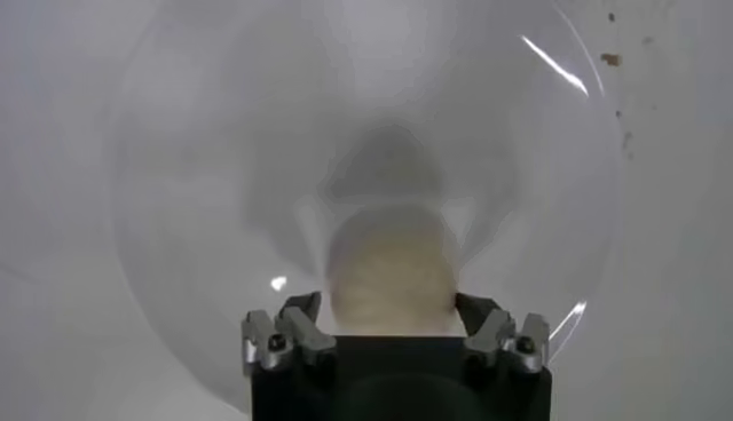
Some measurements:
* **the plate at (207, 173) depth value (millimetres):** 234
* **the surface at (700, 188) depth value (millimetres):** 272
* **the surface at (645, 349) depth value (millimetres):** 274
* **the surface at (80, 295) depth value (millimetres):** 235
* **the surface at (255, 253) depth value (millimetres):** 242
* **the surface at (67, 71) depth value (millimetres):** 229
